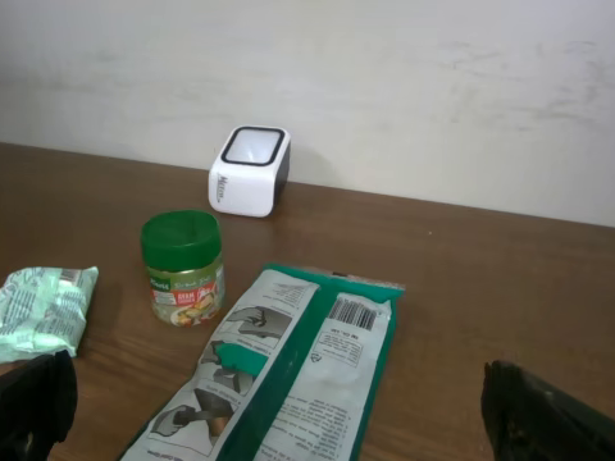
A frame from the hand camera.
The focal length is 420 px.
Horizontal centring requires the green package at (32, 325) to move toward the right.
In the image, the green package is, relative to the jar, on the left.
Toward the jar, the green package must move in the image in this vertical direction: up.
